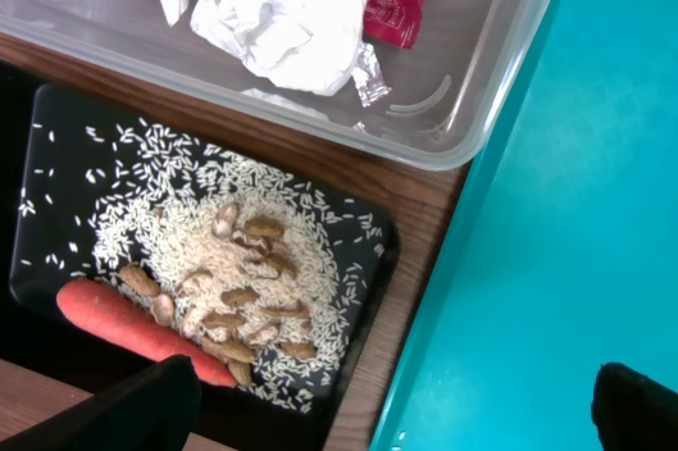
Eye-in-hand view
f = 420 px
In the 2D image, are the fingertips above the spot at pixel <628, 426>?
Yes.
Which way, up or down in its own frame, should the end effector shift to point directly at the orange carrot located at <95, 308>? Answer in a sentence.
In the gripper frame, pointing straight at the orange carrot located at <95, 308> requires the gripper to move down.
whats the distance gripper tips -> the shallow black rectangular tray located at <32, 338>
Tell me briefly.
approx 33.5 cm
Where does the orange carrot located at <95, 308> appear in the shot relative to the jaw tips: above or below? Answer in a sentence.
In the shot, the orange carrot located at <95, 308> is above the jaw tips.
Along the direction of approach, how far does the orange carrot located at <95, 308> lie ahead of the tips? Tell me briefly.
About 15.6 cm along the axis.
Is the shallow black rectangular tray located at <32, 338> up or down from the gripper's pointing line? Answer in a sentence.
For pointing at the shallow black rectangular tray located at <32, 338>, the required vertical shift in the gripper's frame is down.
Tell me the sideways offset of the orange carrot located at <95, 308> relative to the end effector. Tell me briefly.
For the orange carrot located at <95, 308>: 20.4 cm left.
